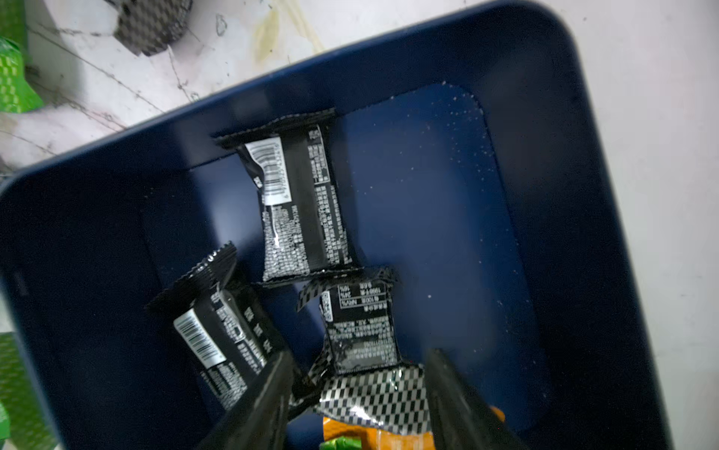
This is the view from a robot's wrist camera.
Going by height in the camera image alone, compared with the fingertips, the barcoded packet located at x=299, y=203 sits higher.
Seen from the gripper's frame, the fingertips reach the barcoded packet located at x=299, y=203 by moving 2.6 cm to the left, 4.4 cm up and 4.1 cm forward.
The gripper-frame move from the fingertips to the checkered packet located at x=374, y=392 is 0.8 cm to the right, 3.4 cm down and 1.1 cm forward.
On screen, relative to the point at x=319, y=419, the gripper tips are higher.
